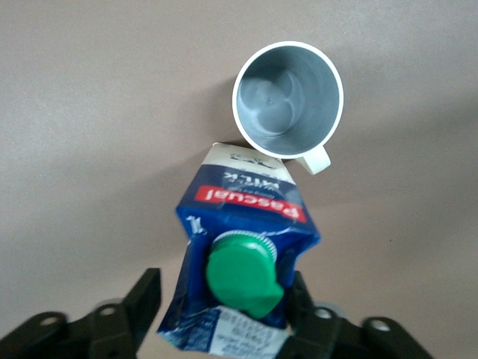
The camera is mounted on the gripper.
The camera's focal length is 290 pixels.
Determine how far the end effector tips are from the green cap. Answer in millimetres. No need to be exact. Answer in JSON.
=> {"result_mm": 50}
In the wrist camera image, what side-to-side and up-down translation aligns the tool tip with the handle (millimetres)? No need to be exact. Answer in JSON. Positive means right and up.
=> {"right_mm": 71, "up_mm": 74}
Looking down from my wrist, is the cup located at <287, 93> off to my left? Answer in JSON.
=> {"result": false}
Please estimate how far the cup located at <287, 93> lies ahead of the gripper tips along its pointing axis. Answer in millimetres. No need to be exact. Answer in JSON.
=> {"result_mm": 145}
